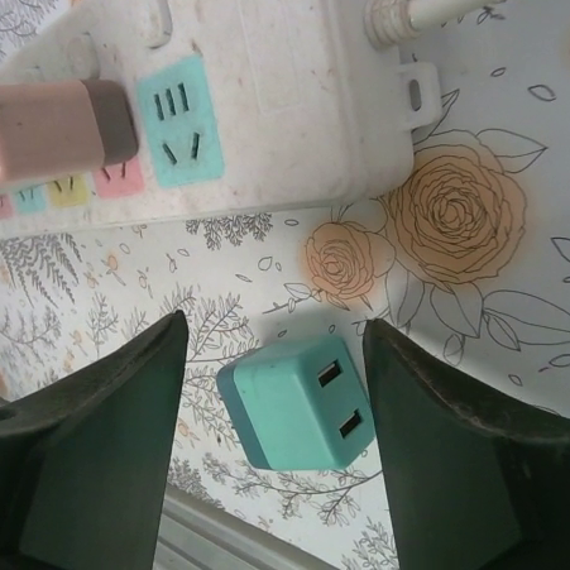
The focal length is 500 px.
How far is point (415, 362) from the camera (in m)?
0.105
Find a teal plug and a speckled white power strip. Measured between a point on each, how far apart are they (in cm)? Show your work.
Teal plug: at (297, 406), depth ≈ 15.7 cm
Speckled white power strip: at (278, 65), depth ≈ 11.7 cm
Difference in the image plane ≈ 9.2 cm
Depth difference = 15.7 − 11.7 = 4.0 cm
Straight-line distance = √(difference in the image plane² + depth difference²) = √(9.2² + 4.0²) = 10.0 cm
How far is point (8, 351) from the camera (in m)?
0.436
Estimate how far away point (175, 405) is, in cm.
13.2
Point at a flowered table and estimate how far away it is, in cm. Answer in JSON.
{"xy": [506, 216], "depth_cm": 12.3}
